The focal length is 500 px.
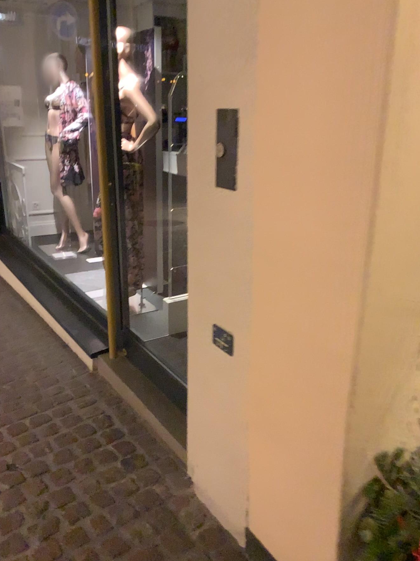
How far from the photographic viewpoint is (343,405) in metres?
1.12

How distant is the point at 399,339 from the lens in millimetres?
1082

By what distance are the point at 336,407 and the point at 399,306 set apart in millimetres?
275

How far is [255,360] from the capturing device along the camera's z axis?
1408 mm

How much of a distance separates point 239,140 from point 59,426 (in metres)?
1.65

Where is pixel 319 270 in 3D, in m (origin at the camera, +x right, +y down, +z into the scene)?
(0.24, -0.02, 1.11)

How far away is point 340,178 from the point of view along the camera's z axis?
1003 mm

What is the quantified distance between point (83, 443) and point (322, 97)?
1791 millimetres

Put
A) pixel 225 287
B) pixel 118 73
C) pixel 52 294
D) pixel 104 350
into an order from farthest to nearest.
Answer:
pixel 52 294 → pixel 104 350 → pixel 118 73 → pixel 225 287

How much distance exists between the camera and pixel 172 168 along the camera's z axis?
96.9 inches

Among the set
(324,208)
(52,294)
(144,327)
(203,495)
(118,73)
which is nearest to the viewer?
(324,208)

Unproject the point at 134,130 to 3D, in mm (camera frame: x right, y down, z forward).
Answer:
(-358, -714, 2386)

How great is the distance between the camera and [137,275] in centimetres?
271

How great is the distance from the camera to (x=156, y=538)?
1.69 m

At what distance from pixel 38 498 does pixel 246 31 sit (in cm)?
174

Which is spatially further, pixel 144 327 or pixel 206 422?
pixel 144 327

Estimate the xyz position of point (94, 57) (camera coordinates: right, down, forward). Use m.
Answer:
(-0.51, -1.00, 2.23)

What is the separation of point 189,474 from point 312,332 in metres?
1.08

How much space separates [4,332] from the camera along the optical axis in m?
3.46

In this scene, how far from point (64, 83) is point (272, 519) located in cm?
409

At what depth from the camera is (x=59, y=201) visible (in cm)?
475

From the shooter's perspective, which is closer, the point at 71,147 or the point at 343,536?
the point at 343,536

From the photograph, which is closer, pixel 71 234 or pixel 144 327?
pixel 144 327
